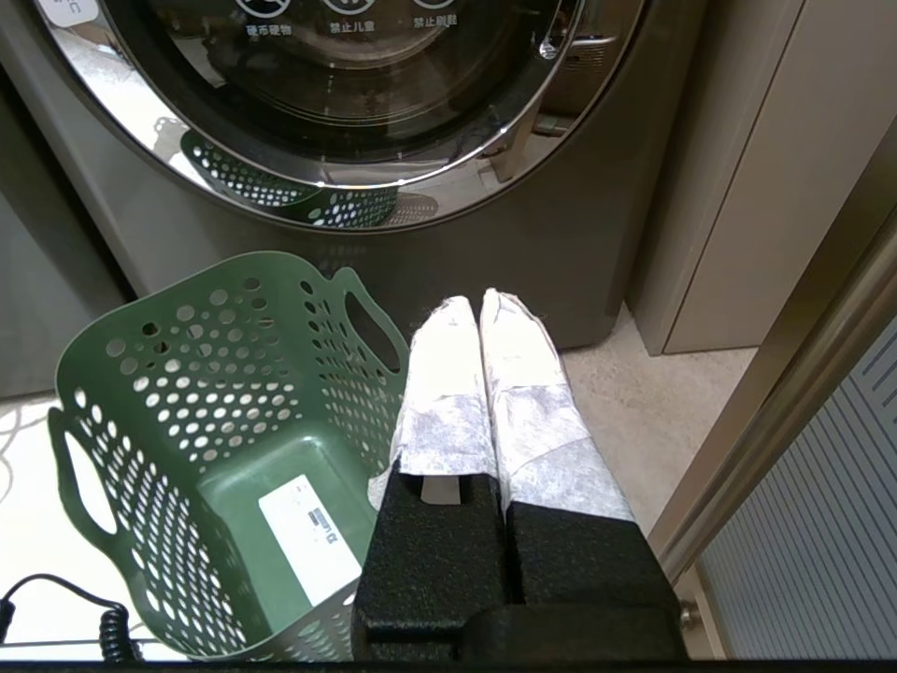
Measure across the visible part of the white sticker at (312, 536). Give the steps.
Physical span ~ 6.7 cm
Edge pixels: (284, 554), (333, 524)
Apparent span = sqrt((333 - 284)**2 + (554 - 524)**2) = 57 px
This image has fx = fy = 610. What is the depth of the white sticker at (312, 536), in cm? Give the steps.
Distance = focal length * physical span / apparent span = 610 * 6.7 / 57 = 71.7 cm
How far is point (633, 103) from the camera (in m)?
0.59
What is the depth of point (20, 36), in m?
0.51
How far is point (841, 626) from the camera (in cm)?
39.0
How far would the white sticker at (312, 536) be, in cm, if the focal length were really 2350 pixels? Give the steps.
Distance = focal length * physical span / apparent span = 2350 * 6.7 / 57 = 276.2 cm
